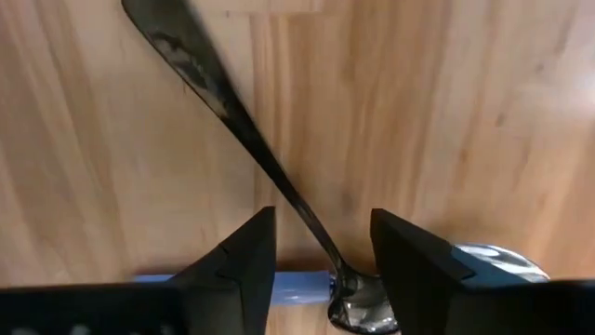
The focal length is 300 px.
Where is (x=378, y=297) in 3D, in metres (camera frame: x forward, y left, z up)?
(0.122, -0.031, -0.052)

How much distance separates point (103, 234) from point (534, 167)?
0.162m

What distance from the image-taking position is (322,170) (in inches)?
4.21

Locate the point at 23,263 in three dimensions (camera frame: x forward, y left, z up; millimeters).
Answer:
(119, 111, -38)

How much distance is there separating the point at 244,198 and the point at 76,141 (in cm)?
5.9

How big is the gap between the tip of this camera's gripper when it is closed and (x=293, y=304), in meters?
0.042

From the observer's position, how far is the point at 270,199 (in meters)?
0.111

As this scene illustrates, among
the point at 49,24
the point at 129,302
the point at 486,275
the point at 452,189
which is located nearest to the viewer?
the point at 129,302

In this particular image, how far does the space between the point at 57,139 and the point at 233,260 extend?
80 mm

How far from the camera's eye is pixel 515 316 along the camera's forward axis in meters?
0.046

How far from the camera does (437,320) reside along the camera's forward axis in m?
0.066

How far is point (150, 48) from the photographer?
89 mm

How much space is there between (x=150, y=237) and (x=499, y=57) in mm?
137

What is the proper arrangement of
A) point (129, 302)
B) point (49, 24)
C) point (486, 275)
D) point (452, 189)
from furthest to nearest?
point (452, 189)
point (49, 24)
point (486, 275)
point (129, 302)

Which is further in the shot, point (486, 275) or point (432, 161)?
point (432, 161)

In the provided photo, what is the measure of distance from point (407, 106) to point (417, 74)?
0.033ft

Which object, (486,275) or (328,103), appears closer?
(486,275)

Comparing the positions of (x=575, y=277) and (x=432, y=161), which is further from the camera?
(x=575, y=277)

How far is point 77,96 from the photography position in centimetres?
9.4

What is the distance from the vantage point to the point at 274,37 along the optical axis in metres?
0.089

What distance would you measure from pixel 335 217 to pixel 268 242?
0.038 metres

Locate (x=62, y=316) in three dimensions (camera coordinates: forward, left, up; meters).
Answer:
(0.034, 0.028, -0.017)

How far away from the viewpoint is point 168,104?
0.096m

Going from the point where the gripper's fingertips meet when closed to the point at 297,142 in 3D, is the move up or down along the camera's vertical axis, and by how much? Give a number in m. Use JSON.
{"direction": "up", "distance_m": 0.027}

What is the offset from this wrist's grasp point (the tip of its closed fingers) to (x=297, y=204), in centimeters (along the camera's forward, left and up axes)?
(0.2, 1.3, 0.5)

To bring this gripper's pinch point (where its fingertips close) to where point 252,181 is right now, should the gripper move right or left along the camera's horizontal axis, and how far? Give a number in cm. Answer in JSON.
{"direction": "left", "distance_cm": 2.9}

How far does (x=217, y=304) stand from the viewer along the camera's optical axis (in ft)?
0.149
